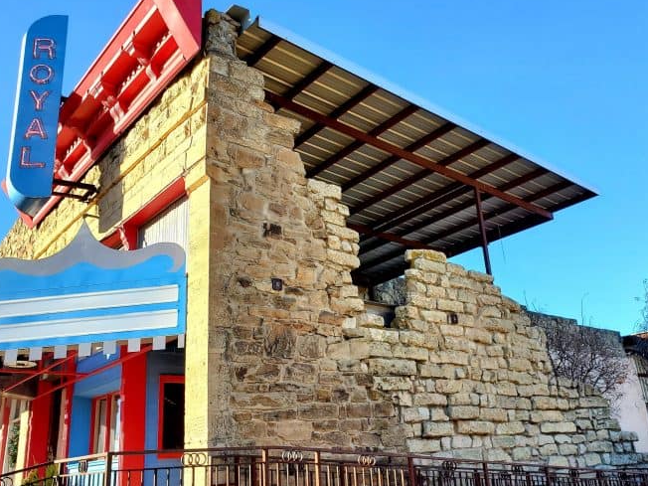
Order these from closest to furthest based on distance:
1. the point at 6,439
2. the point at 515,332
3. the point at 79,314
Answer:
1. the point at 79,314
2. the point at 515,332
3. the point at 6,439

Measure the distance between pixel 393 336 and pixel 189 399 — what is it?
295 centimetres

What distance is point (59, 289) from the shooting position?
22.3 ft

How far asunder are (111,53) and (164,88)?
3.92ft

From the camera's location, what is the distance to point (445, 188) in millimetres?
11899

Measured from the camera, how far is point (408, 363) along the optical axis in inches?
325

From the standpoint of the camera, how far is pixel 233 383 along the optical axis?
21.4ft

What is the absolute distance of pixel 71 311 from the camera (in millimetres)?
6728

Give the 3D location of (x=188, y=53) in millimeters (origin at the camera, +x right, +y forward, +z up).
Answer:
(-1698, 7695, 2378)

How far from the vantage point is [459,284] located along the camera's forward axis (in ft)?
31.6

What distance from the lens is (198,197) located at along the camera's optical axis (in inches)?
286

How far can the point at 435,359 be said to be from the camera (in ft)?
28.4

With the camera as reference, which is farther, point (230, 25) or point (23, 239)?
point (23, 239)

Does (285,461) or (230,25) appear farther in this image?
(230,25)

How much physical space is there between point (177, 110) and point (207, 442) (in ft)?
13.9

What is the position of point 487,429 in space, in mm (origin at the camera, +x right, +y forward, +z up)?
(2395, 8822, -2736)

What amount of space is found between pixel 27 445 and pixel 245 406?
6.46 metres

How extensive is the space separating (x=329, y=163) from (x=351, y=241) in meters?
2.95

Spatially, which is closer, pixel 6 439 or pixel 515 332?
pixel 515 332

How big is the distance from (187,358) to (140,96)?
421cm

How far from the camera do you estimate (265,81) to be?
8710 millimetres

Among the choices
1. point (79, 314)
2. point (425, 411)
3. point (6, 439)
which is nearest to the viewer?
point (79, 314)

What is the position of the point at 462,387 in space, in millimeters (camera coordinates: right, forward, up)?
(2021, 8792, -2100)
